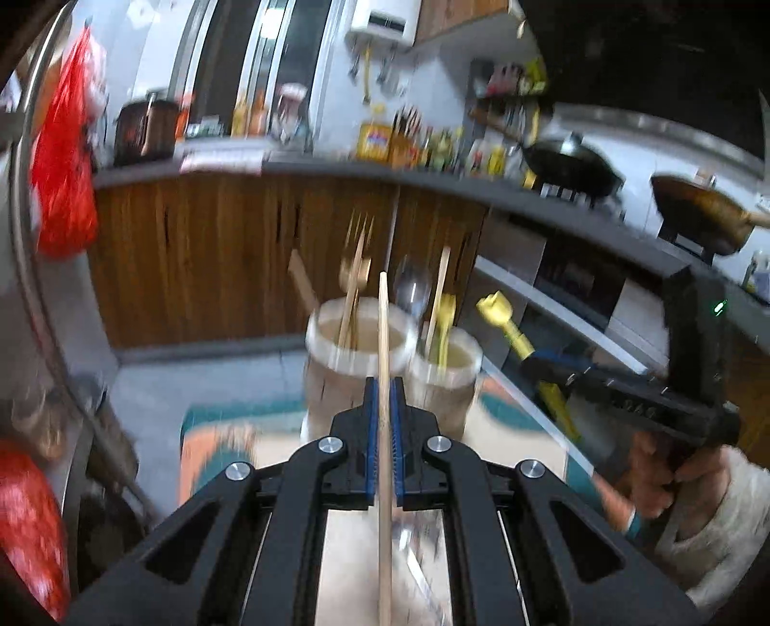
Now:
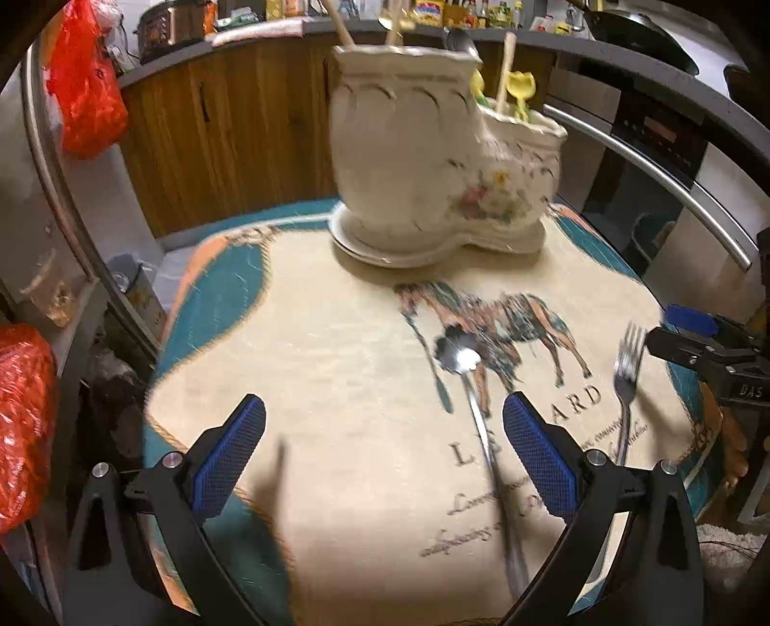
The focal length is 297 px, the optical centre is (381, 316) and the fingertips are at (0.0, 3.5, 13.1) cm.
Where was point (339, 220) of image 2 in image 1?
[307, 432]
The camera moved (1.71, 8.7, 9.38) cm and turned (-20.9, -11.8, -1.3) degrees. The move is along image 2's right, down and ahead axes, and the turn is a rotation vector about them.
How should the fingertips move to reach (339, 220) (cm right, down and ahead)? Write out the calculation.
Same point in image 1: (307, 432)
Lens distortion: too large to triangulate
Depth by eye: about 21.7 cm
Right of the camera: about -3.2 cm
Down from the camera: about -7.3 cm
Offset = (right, down, depth) - fingertips = (-3.2, -7.3, 21.7) - (0.0, 3.5, 13.1) = (-3.2, -10.8, 8.6) cm
Would closing now pinch that exact spot? no
